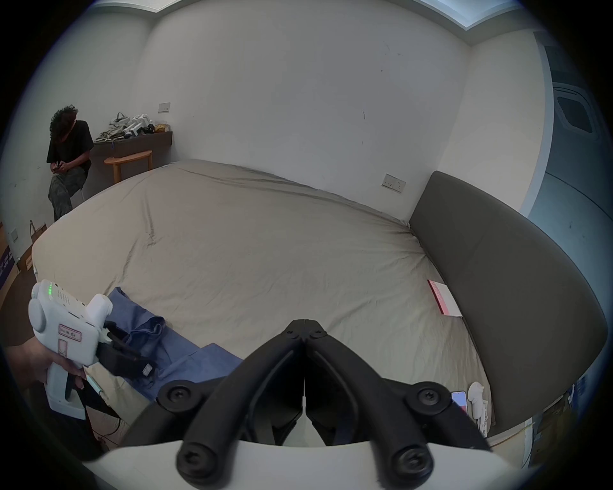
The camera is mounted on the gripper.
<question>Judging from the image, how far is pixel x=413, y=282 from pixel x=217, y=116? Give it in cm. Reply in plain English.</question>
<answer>Straight line: 173.8 centimeters.</answer>
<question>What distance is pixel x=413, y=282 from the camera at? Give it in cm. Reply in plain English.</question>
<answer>I'd say 69.1 centimeters.</answer>
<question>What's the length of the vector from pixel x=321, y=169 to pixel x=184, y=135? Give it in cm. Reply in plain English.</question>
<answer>129.7 centimeters</answer>
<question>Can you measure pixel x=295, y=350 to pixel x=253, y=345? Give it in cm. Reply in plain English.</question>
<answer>approx 32.6 centimeters</answer>
